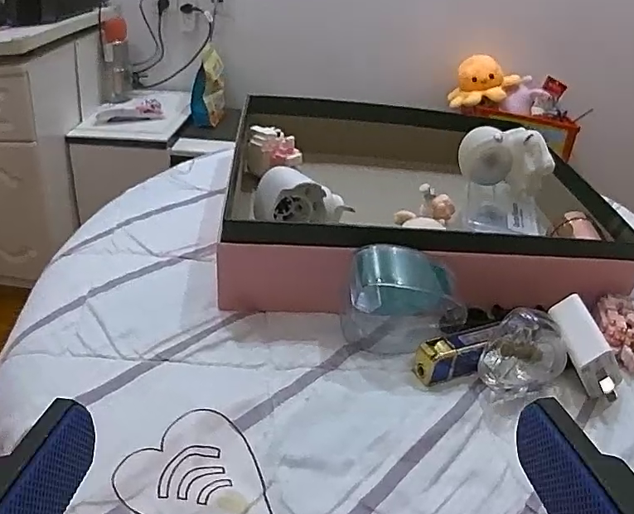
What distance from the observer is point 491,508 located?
19.3cm

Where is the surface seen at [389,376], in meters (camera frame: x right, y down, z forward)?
(0.038, 0.062, 0.259)

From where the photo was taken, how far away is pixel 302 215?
0.329 metres

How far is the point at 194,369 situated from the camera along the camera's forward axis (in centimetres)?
24.7

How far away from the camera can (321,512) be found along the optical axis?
0.187 m

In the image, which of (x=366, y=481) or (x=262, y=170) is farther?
(x=262, y=170)

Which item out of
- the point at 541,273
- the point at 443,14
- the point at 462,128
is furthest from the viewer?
the point at 443,14

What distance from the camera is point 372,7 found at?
4.480 feet

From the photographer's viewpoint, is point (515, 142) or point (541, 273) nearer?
point (541, 273)

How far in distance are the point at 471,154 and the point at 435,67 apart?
1227mm

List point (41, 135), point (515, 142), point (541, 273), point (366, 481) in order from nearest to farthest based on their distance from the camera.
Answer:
1. point (366, 481)
2. point (541, 273)
3. point (515, 142)
4. point (41, 135)

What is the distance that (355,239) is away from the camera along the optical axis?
0.275 metres

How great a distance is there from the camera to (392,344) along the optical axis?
28.1 centimetres

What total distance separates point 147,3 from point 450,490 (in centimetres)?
156.8

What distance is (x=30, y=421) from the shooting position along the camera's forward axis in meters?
0.204

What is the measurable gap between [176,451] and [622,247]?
0.960 feet

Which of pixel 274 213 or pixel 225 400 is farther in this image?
pixel 274 213

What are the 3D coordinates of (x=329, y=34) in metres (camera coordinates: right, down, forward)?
(0.040, -0.662, 1.419)

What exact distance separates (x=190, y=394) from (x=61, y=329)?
0.288 feet

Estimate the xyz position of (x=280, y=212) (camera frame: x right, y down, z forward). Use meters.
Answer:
(-0.023, -0.029, 0.328)

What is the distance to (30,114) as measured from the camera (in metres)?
1.036

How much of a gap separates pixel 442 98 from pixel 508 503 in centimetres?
147.0
